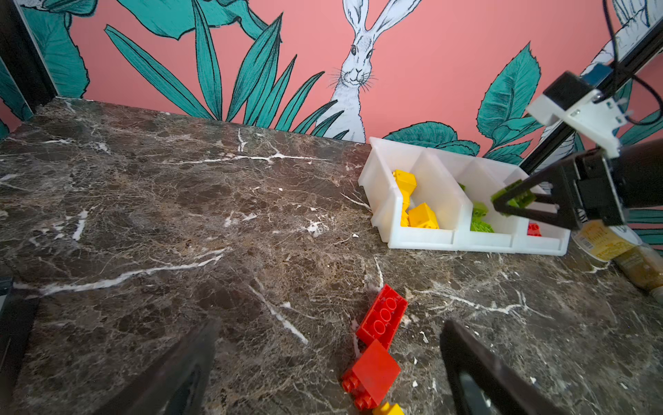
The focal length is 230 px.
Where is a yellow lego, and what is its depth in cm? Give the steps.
Location: (422, 217)
Edge pixels: (409, 215), (435, 215)
Span in pixels = 435 - 409 = 26 px
True span ≈ 3.9 cm
Distance = focal length · true span / span in pixels = 230 · 3.9 / 26 = 34.5 cm
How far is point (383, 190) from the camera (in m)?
0.35
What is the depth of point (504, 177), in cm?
51.2
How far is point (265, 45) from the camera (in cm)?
41.8
